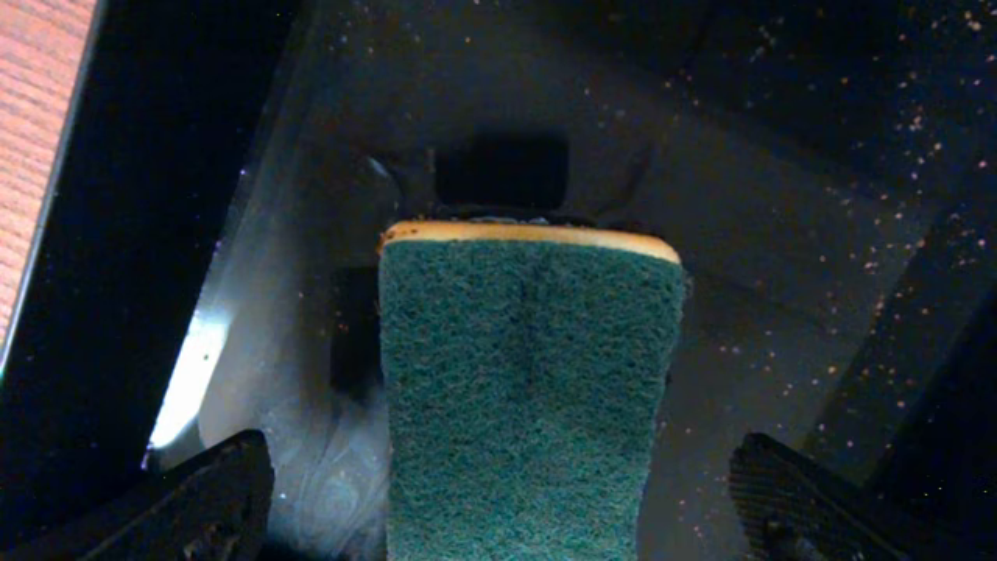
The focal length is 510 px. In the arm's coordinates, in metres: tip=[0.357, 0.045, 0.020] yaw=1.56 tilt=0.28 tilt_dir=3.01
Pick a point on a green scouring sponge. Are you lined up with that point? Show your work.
Green scouring sponge: at (530, 407)
Spot straight below the gripper: (495, 445)
Error right in the image ≈ 0.007 m
Error up in the image ≈ 0.008 m
Image right, in the arm's axes = (cos(yaw), sin(yaw)) = (cos(1.56), sin(1.56)) = (0.011, 1.000)
Image up, in the arm's axes = (-sin(yaw), cos(yaw)) = (-1.000, 0.011)
Move = error right · image right + error up · image up = 0.007 · (0.011, 1.000) + 0.008 · (-1.000, 0.011) = (-0.008, 0.007) m
Goal = tip + move = (0.357, 0.045) + (-0.008, 0.007) = (0.349, 0.052) m
Length of the move = √((-0.008)² + 0.007²) = 0.011 m
Lined up (within 0.02 m)? 0.011 < 0.02, so yes
